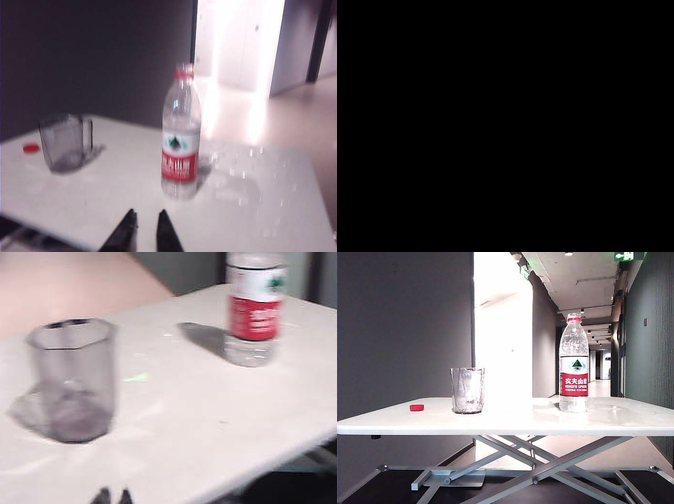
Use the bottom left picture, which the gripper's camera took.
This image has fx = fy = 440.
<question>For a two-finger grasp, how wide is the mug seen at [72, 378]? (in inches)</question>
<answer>Around 2.8 inches.</answer>
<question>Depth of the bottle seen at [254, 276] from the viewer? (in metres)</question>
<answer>Around 0.511 metres.</answer>
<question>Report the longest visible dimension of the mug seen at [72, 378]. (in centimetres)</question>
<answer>Around 12.1 centimetres.</answer>
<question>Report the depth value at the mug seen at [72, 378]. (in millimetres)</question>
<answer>Around 394 millimetres.</answer>
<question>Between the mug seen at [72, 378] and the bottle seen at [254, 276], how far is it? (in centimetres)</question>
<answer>Around 24.8 centimetres.</answer>
